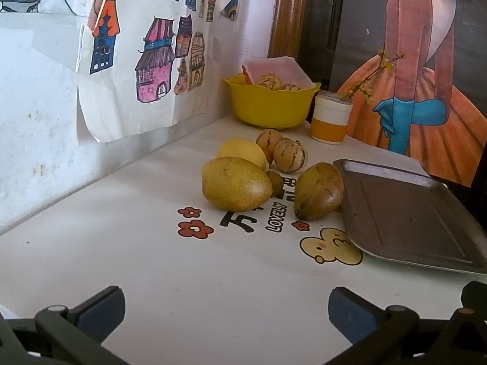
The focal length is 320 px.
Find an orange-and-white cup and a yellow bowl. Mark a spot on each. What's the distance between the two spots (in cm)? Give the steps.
Orange-and-white cup: at (332, 111), depth ≈ 60.8 cm
Yellow bowl: at (261, 107), depth ≈ 61.3 cm
Gap in the image plane ≈ 14.9 cm
Depth gap = 61.3 - 60.8 = 0.5 cm
Distance = √(gap in the image plane² + depth gap²) = √(14.9² + 0.5²) = 14.9 cm
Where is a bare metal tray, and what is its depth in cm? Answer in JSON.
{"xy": [404, 217], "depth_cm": 36.1}
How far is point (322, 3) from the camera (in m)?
0.801
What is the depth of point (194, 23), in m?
0.426
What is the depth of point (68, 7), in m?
0.211
